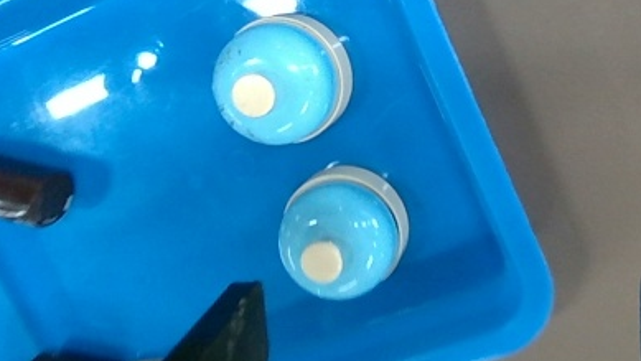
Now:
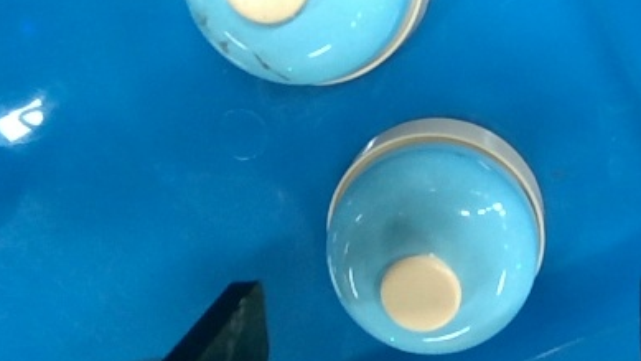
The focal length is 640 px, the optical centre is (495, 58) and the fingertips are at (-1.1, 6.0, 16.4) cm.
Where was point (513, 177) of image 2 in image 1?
[383, 203]
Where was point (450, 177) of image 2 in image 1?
[345, 201]
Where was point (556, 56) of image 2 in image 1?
[418, 136]
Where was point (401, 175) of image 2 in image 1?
[319, 198]
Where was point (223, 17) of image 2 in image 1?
[231, 110]
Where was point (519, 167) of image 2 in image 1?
[391, 198]
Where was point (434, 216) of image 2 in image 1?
[333, 222]
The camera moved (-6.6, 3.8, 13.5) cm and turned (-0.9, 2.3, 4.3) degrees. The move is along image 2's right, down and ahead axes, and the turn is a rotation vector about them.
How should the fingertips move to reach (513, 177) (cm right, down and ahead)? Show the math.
Same point in image 1: (383, 203)
Lens distortion: small
With the camera's turn undone = (383, 203) rotated by (0.9, -2.3, -4.3) degrees = (368, 202)
Shift in x = 368 - 513 = -145 px
Pixels from centre = 368 - 495 = -127 px
Depth = (focal length · move right - pixels from centre · move ahead) / shift = (640 · (-6.6) - (-127) · 13.5) / (-145) = (-4224 - (-1714.5)) / (-145) = -2509.5 / (-145) = 17.3 cm
Right of the camera = (x - centre x) · depth / focal length = (513 - 495) · 17.3 / 640 = 0.5 cm
Down from the camera = (y - centre y) · depth / focal length = (177 - 58) · 17.3 / 640 = 3.2 cm
Offset = (right, down, depth) - fingertips = (0.5, 3.2, 17.3) - (-1.1, 6.0, 16.4) = (1.6, -2.8, 0.9) cm
Between the fingers? no
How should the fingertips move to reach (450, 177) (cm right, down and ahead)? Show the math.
Same point in image 1: (345, 201)
Lens distortion: small
With the camera's turn undone = (345, 201) rotated by (0.9, -2.3, -4.3) degrees = (329, 204)
Shift in x = 329 - 450 = -121 px
Pixels from centre = 329 - 495 = -166 px
Depth = (focal length · move right - pixels from centre · move ahead) / shift = (640 · (-6.6) - (-166) · 13.5) / (-121) = (-4224 - (-2241)) / (-121) = -1983 / (-121) = 16.4 cm
Right of the camera = (x - centre x) · depth / focal length = (450 - 495) · 16.4 / 640 = -1.2 cm
Down from the camera = (y - centre y) · depth / focal length = (177 - 58) · 16.4 / 640 = 3.0 cm
Offset = (right, down, depth) - fingertips = (-1.2, 3.0, 16.4) - (-1.1, 6.0, 16.4) = (-0.1, -3.0, 0.0) cm
Between the fingers? no
